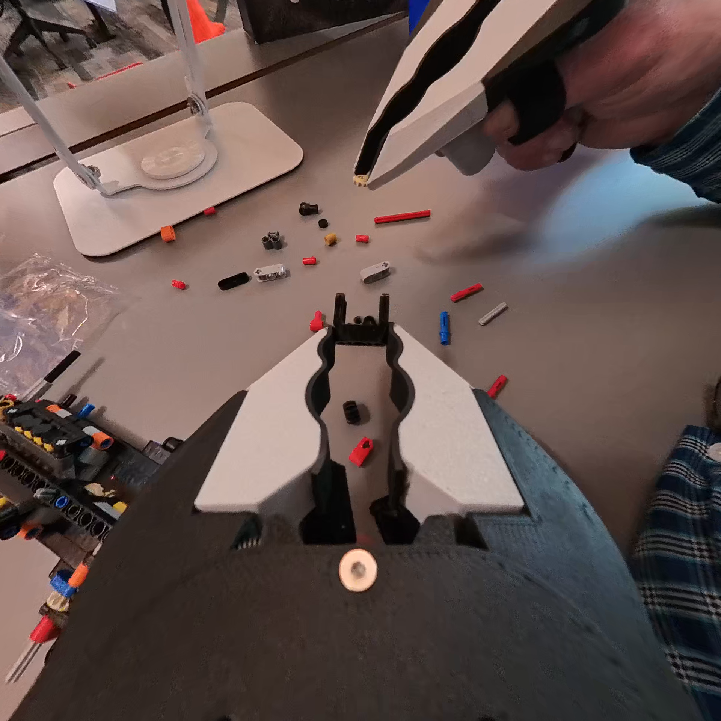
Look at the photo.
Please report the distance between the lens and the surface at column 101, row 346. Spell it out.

two hundred eighteen millimetres

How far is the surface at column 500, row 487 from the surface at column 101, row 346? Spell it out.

two hundred sixty-eight millimetres

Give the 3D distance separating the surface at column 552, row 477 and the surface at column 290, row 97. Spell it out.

four hundred seventy-six millimetres

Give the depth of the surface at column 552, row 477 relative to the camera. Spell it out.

sixty-eight millimetres

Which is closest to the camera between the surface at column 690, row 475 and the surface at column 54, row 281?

the surface at column 690, row 475

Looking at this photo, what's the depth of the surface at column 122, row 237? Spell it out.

two hundred sixty-six millimetres

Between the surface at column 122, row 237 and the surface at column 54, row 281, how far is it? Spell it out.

sixty-two millimetres

